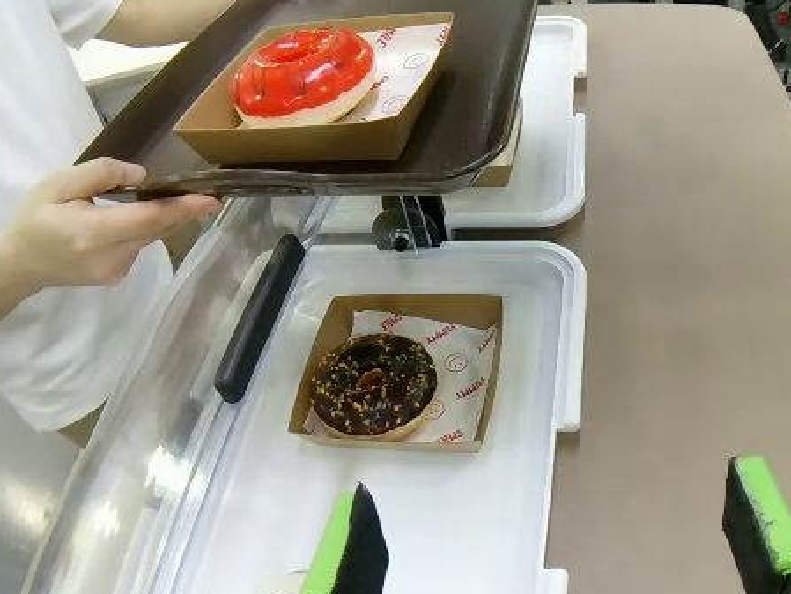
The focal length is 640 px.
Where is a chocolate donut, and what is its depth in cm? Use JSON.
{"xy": [372, 385], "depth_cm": 45.0}
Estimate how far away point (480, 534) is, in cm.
39.4
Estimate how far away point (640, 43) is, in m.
0.831
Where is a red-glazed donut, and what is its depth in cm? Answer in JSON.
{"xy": [312, 73], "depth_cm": 34.0}
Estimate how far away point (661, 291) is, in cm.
52.3
